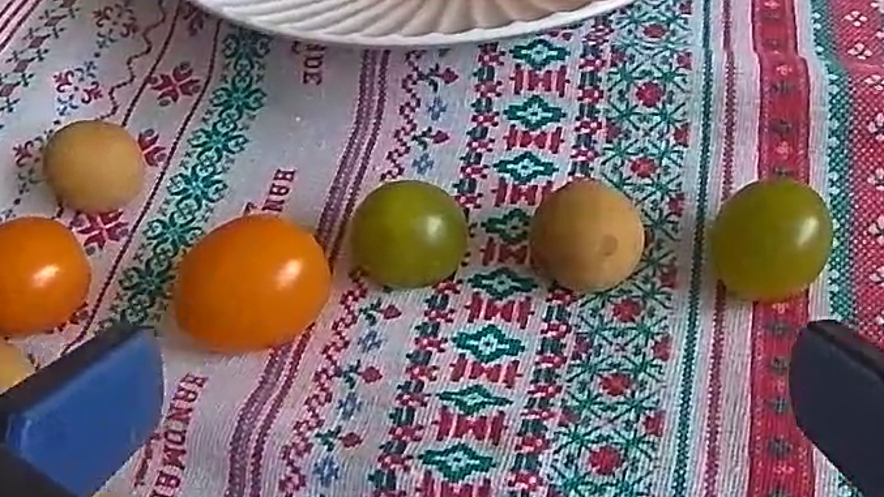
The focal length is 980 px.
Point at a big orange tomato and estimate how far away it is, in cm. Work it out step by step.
Pixel: (250, 283)
Endpoints: (230, 221), (272, 348)
Span in the image = sqrt((272 - 230)^2 + (348 - 221)^2) = 134 px
True span ≈ 3.2 cm
Depth = focal length * true span / span in the image = 980 * 3.2 / 134 = 23.4 cm
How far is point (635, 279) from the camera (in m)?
0.24
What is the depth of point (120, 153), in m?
0.26
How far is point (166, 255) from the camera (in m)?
0.26
